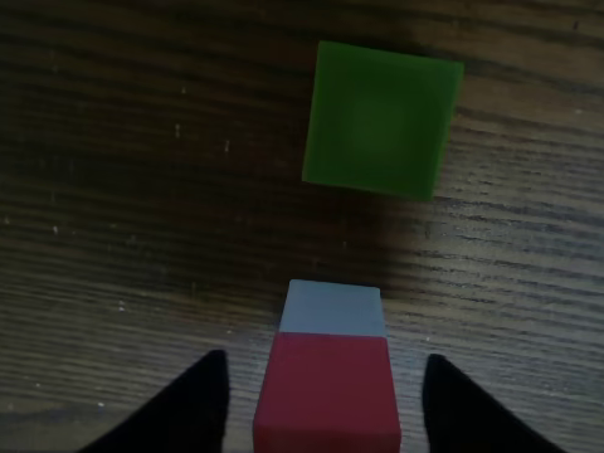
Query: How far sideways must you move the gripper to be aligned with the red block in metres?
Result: right: 0.002
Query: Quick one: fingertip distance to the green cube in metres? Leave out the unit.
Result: 0.065
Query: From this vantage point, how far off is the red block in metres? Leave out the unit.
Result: 0.071
